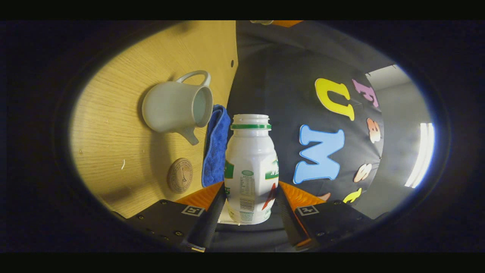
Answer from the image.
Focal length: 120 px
Q: To grasp the bottle at column 251, row 171, what opening width is needed? Give it in inches. No need to be exact.
A: 2 inches
